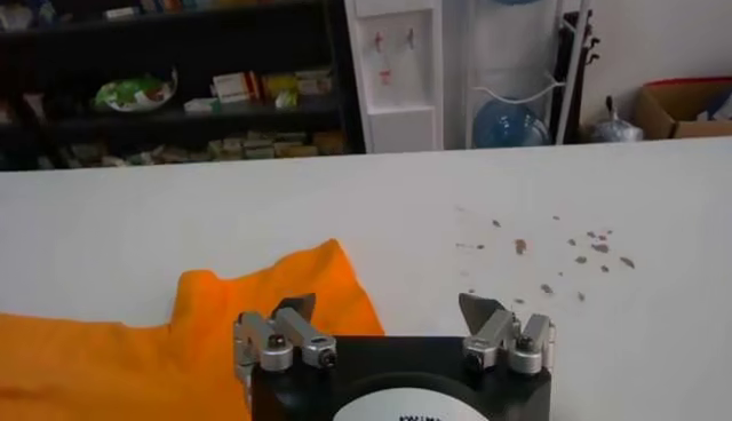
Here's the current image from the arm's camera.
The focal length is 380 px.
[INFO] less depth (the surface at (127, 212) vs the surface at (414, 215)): surface at (414, 215)
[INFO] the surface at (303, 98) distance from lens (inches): 61.3
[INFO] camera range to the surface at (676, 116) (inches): 61.1
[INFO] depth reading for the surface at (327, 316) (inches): 9.9
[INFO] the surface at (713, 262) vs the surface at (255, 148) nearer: surface at (713, 262)
